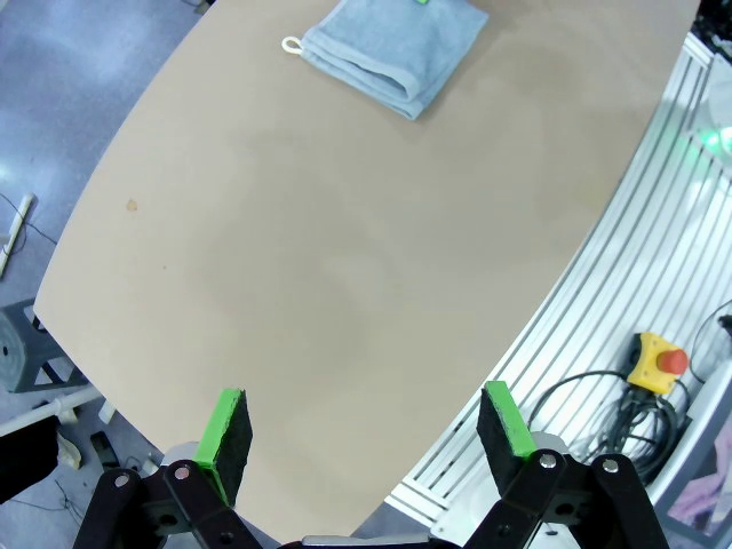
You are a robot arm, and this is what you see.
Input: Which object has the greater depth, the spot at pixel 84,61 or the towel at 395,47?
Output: the spot at pixel 84,61
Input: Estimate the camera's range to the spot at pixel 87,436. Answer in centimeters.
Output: 150.7 centimeters
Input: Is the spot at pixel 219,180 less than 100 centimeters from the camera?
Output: yes
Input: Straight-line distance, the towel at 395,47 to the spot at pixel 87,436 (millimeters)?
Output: 1949 millimeters
